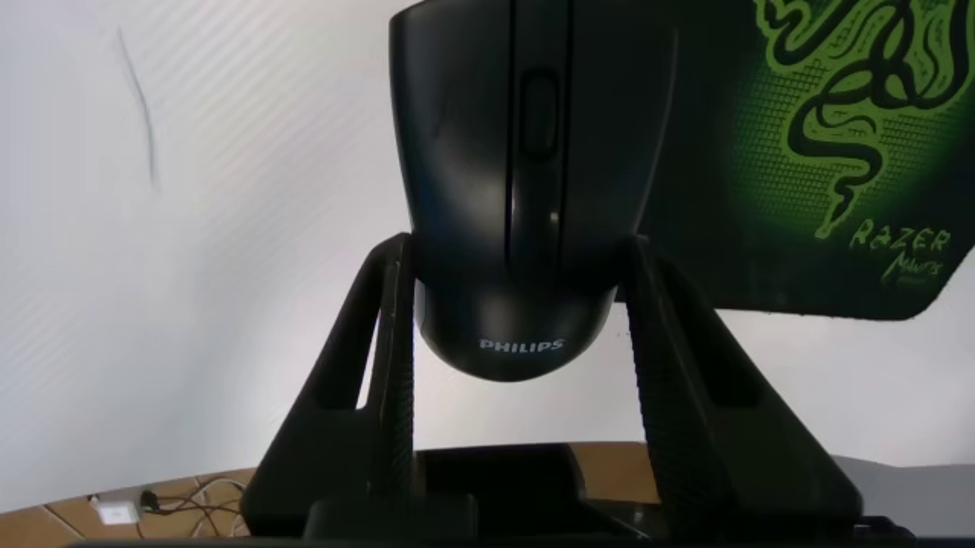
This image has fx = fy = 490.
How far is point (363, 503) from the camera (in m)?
0.062
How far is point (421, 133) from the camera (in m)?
0.101
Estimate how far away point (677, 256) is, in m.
0.283
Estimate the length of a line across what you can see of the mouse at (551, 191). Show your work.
Actual size: about 5.5 cm
Edge pixels: (405, 191), (649, 191)
Size in the image = 649 - 405 = 244 px
